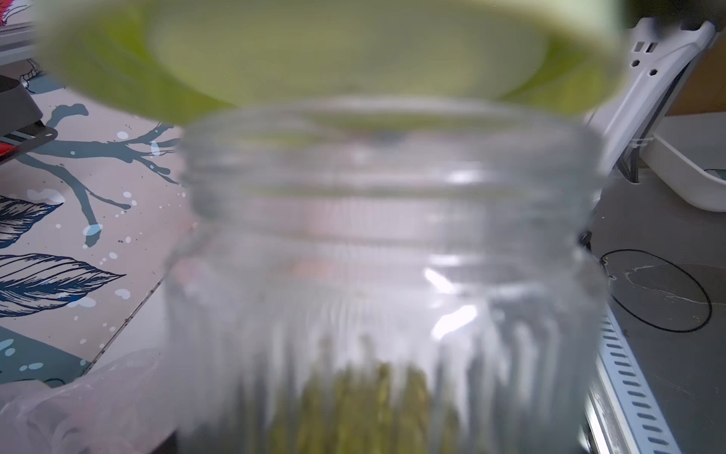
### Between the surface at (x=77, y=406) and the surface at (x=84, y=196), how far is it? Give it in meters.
0.506 metres

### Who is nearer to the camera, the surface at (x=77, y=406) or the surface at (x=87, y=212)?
The surface at (x=77, y=406)

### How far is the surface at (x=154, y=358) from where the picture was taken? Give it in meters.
0.197 metres

